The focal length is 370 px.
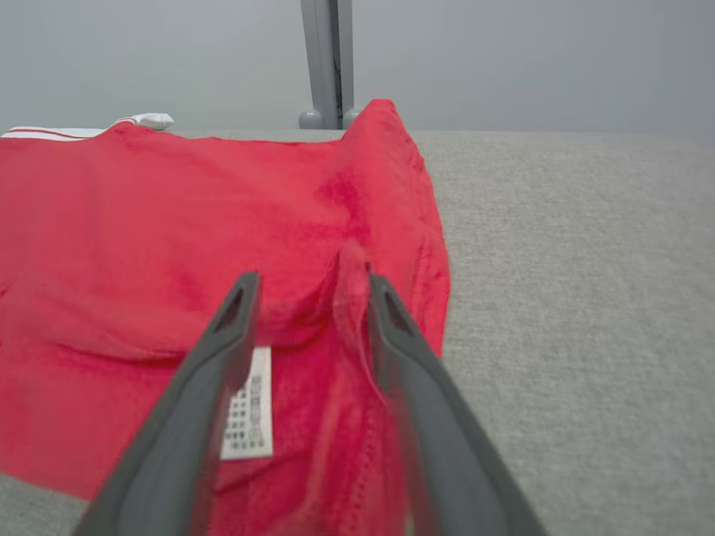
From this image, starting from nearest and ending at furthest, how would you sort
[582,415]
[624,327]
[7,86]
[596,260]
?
[582,415]
[624,327]
[596,260]
[7,86]

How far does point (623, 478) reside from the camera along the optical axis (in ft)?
0.381

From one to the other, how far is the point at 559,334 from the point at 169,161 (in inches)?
9.95

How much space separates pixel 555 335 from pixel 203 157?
0.226 metres

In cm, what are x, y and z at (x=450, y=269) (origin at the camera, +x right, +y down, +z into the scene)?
(4.2, 0.0, 17.1)

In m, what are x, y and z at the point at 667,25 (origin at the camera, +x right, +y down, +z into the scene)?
(0.351, -0.275, 0.423)

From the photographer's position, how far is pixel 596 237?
18.7cm

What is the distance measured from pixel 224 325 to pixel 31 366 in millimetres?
119

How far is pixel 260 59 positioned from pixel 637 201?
1.618 ft

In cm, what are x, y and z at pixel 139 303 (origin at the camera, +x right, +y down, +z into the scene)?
(-10.1, 1.6, 15.7)

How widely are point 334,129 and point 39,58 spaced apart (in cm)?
50.9

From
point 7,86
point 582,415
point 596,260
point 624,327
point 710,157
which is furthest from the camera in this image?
point 7,86

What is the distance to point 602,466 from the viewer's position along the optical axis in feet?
0.387

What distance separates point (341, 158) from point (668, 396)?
181 mm

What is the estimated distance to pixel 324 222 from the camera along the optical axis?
187 mm

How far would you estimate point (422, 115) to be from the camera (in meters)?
0.541

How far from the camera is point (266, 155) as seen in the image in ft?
0.770

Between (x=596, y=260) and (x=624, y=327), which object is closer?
(x=624, y=327)

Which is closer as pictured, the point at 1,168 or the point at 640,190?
the point at 640,190

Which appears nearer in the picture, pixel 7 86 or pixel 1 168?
pixel 1 168

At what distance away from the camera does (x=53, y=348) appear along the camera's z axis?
0.140 meters

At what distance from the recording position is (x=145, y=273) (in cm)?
17.2

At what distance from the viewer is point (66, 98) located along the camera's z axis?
0.578m
